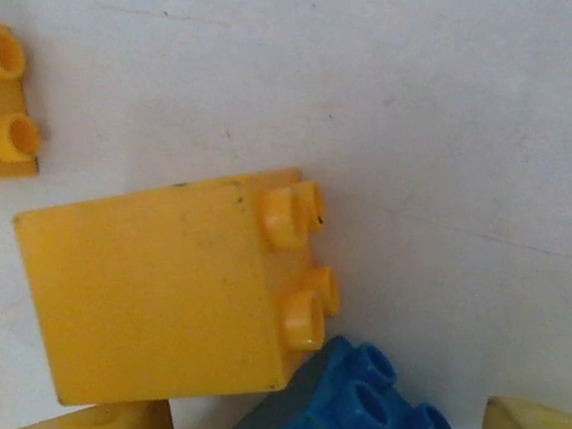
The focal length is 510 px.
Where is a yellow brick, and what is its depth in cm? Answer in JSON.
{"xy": [176, 290], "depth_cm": 7.4}
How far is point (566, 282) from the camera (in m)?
0.093
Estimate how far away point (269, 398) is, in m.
0.102
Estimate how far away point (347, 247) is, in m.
0.100
